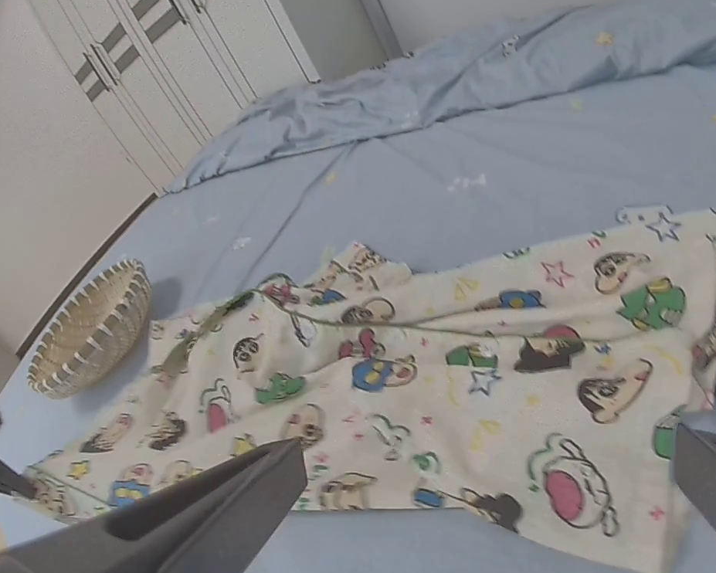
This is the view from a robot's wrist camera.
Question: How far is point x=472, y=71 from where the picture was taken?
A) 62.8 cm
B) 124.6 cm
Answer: A) 62.8 cm

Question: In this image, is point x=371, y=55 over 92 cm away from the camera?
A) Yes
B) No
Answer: A) Yes

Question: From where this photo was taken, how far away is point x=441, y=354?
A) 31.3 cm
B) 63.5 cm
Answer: A) 31.3 cm

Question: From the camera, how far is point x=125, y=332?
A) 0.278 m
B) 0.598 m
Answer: B) 0.598 m

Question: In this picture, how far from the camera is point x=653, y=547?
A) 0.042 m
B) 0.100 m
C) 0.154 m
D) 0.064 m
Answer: C) 0.154 m

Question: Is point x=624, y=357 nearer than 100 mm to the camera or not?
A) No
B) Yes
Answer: A) No

